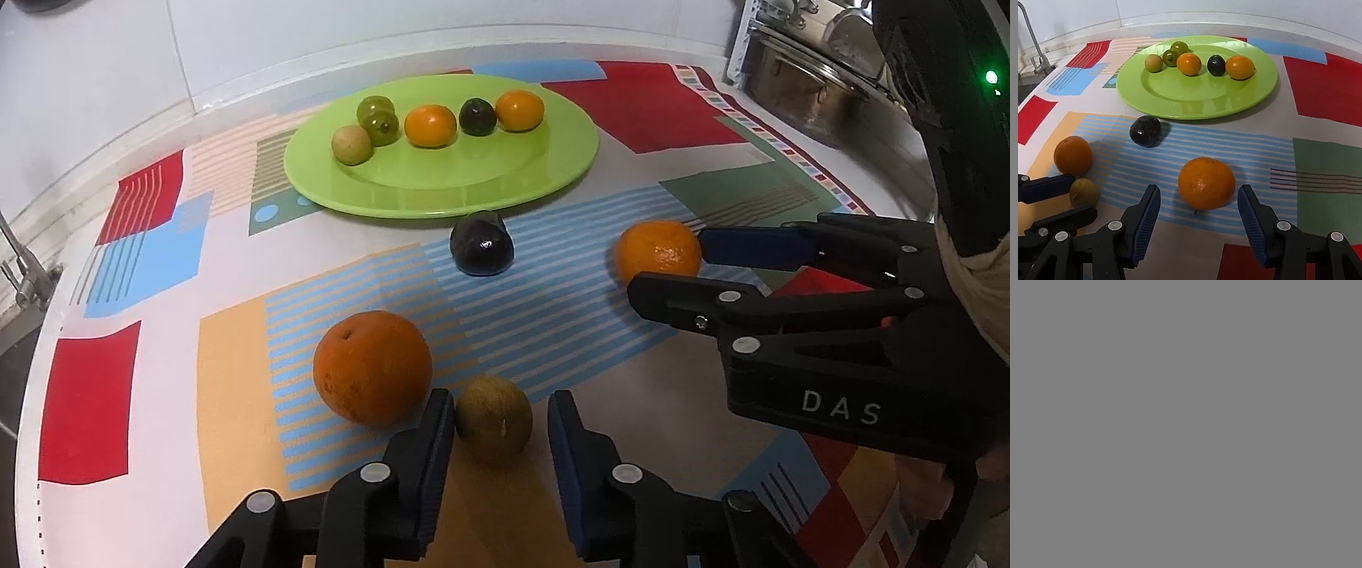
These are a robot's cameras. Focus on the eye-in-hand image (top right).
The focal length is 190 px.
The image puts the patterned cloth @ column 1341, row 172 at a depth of 142 millimetres.
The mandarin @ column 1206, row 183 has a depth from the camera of 119 millimetres.
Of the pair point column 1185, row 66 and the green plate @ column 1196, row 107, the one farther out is point column 1185, row 66.
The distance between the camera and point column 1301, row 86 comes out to 230 millimetres.
